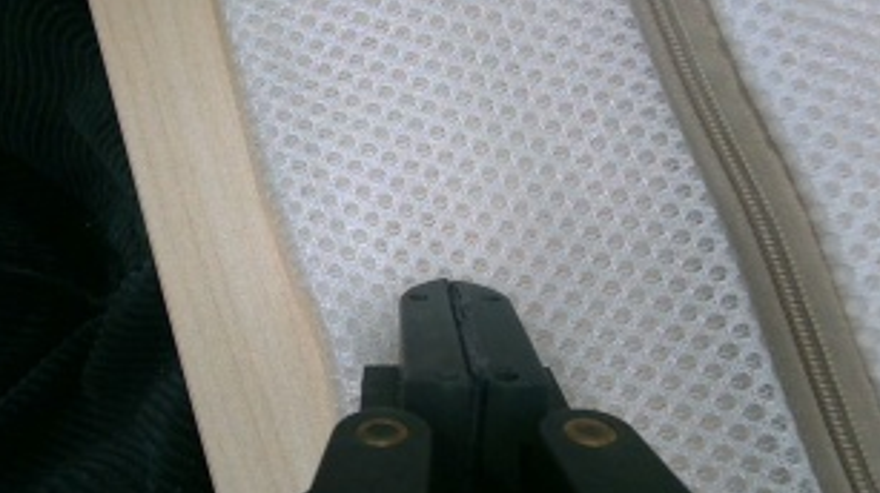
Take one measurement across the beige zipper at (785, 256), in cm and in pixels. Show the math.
Physical size ≈ 1.3 cm
Endpoints: (742, 273), (817, 244)
Size in pixels = √((817 - 742)² + (273 - 244)²) = 80 px
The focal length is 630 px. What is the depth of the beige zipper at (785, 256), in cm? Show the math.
Depth = focal length × physical size / size in pixels = 630 × 1.3 / 80 = 10.2 cm
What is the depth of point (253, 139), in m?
0.123
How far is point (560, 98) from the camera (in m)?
0.115
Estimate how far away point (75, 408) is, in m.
0.153
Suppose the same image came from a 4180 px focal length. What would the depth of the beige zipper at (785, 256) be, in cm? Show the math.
Depth = focal length × physical size / size in pixels = 4180 × 1.3 / 80 = 67.9 cm
